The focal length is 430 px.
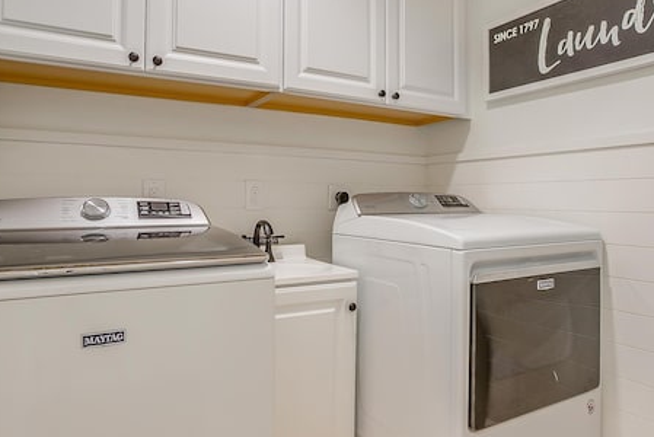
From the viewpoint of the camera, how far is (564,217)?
1774 mm

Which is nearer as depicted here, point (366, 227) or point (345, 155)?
point (366, 227)

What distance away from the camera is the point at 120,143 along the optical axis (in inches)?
65.8

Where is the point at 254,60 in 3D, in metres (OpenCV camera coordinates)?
(-0.27, -0.58, 1.55)

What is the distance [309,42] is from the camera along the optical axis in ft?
5.45

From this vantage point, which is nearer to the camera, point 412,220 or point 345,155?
point 412,220

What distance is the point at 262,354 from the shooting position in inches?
45.7

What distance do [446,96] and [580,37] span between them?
1.86 ft

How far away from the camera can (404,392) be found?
60.1 inches

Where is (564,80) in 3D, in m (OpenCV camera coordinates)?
(0.95, -0.55, 1.74)

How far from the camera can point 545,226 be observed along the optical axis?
61.5 inches

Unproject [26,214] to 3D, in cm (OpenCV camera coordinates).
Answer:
(-94, -1, 134)

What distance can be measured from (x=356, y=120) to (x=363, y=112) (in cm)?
13

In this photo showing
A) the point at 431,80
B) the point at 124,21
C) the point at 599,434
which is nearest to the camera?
the point at 124,21

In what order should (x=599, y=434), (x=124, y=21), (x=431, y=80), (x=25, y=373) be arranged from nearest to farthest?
(x=25, y=373), (x=124, y=21), (x=599, y=434), (x=431, y=80)

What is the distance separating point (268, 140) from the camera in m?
1.97

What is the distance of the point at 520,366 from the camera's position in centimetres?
145

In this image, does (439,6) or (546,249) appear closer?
(546,249)

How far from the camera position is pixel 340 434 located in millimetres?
1631

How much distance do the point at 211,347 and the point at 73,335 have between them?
309mm

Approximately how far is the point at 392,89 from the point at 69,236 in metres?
1.36

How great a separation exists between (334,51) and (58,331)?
135cm

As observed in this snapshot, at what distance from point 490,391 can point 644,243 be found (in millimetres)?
762
